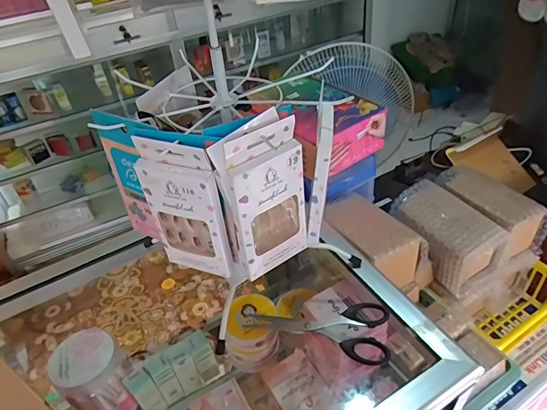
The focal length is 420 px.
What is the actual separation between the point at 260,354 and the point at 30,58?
145.4cm

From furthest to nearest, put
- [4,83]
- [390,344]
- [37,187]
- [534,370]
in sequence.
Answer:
1. [37,187]
2. [4,83]
3. [534,370]
4. [390,344]

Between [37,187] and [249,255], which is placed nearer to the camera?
[249,255]

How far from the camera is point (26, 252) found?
1.875 m

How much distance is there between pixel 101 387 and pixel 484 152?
91.6 cm

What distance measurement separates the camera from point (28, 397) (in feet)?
1.155

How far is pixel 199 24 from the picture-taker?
163.3 centimetres

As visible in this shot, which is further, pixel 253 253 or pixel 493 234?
pixel 493 234

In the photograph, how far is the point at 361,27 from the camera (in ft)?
6.725

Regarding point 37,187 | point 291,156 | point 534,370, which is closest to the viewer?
point 291,156

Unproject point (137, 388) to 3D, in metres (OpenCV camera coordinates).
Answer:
(-0.185, 0.250, 0.569)

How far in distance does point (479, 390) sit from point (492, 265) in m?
0.201

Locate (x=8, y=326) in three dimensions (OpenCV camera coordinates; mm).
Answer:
(-1026, 471, 1636)

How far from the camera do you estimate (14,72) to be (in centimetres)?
153.8

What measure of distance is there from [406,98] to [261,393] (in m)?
0.900

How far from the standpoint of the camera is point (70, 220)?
6.122ft

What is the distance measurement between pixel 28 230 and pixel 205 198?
5.922 feet

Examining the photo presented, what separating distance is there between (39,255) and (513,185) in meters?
1.794

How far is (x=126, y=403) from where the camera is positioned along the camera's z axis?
0.591m

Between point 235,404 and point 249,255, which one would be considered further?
point 235,404

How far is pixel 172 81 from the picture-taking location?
404 mm

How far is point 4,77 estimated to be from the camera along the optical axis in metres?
1.532

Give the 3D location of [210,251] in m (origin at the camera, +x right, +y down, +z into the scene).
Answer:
(-0.058, 0.042, 0.384)
